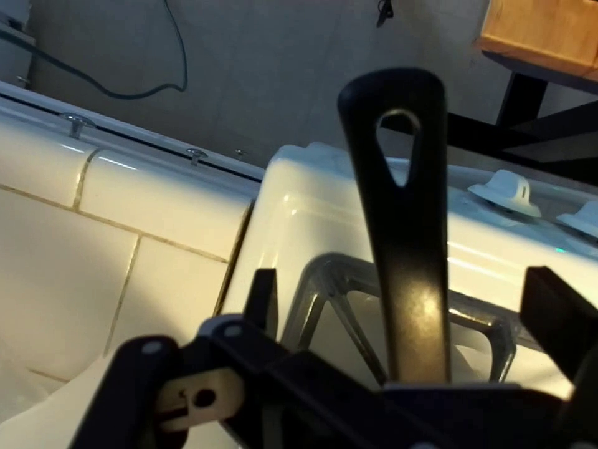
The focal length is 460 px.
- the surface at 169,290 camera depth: 30 centimetres
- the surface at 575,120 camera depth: 70 centimetres
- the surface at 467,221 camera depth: 29 centimetres
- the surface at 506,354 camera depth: 27 centimetres
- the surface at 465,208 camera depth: 31 centimetres
